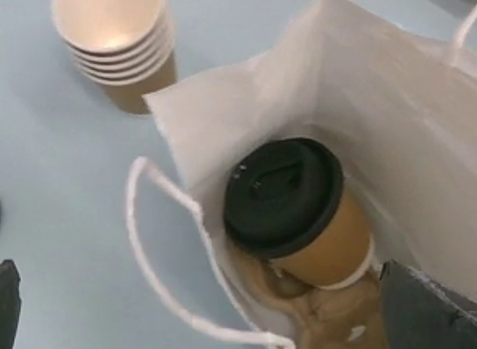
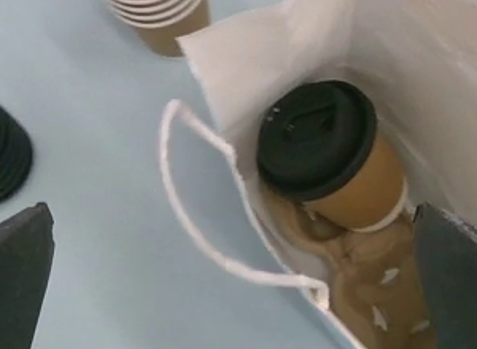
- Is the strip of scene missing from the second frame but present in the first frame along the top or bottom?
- top
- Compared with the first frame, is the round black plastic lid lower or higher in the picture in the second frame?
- higher
